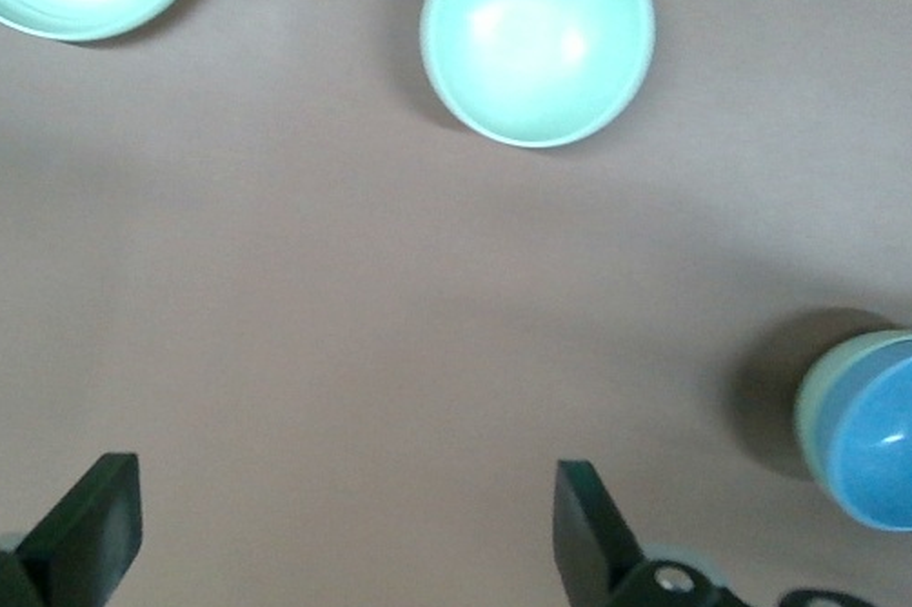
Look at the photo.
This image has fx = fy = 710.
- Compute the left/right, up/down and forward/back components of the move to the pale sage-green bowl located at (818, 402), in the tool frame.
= Right: 29.1 centimeters, down: 7.7 centimeters, forward: 29.3 centimeters
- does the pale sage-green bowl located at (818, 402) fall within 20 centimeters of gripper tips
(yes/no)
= No
